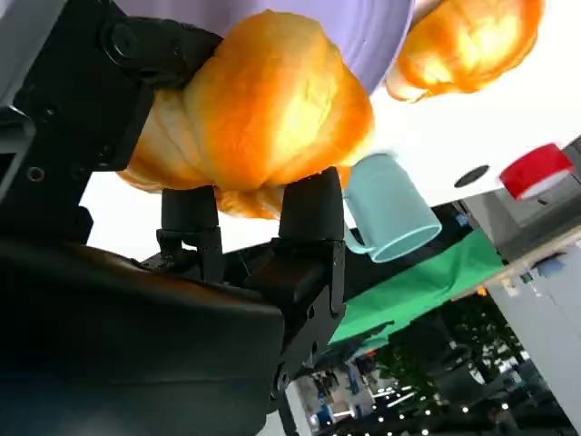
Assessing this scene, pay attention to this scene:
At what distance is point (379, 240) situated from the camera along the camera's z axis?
35.1 cm

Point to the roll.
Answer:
[262, 114]

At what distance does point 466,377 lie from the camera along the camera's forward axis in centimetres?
233.3

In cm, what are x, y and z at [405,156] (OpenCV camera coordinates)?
(13.1, -7.4, 40.5)

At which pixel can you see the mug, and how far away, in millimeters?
(391, 209), 354 millimeters

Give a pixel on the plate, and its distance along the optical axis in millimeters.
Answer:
(363, 28), 212 millimeters

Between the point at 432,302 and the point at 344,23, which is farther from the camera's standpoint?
the point at 432,302

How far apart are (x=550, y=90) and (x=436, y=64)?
257 millimetres

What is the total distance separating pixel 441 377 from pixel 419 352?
0.680 feet

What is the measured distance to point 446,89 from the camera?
0.871 ft

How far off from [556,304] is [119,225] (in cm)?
266.8

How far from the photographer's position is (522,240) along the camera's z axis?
2035 millimetres

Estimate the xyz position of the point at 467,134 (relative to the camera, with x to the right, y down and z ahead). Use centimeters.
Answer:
(20.7, -10.2, 41.5)

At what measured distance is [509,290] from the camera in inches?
95.66

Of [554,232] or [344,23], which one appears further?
[554,232]

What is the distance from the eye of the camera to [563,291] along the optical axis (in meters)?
2.134

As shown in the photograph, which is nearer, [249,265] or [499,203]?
[249,265]

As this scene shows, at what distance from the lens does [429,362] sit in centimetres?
227.5

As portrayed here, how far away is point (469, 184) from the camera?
58.4 cm

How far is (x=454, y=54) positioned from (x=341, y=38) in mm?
73
